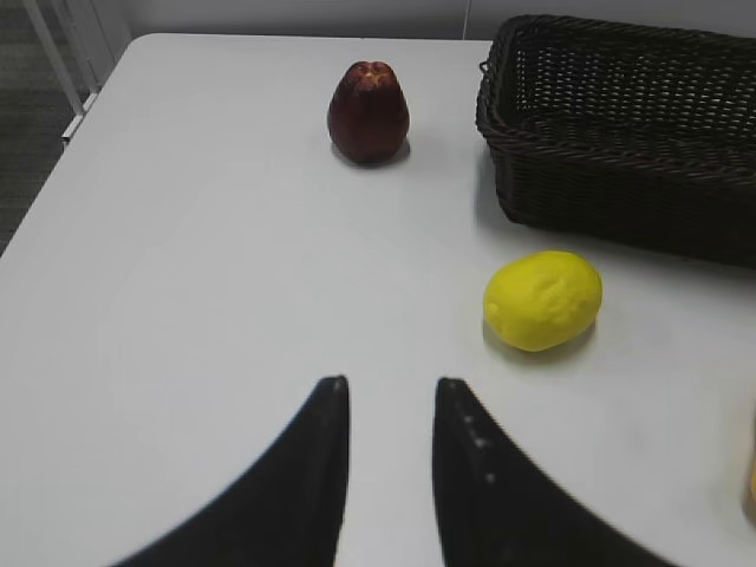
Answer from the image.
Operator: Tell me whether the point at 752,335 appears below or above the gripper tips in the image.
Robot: Above.
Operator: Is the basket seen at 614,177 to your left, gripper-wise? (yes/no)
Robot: No
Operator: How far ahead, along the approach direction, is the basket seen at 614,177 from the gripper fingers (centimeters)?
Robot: Roughly 28 cm.
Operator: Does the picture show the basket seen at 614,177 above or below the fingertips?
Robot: Above.
